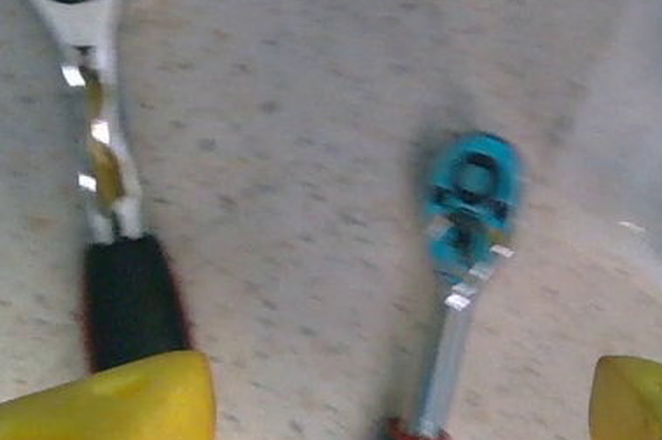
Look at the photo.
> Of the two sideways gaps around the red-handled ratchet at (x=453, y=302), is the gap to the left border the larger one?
yes
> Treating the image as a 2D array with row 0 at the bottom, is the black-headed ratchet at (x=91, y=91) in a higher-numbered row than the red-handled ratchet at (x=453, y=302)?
yes
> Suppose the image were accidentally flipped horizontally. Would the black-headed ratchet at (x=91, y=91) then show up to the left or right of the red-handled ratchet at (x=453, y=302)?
right
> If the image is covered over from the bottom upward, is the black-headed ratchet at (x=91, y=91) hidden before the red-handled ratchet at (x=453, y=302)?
no
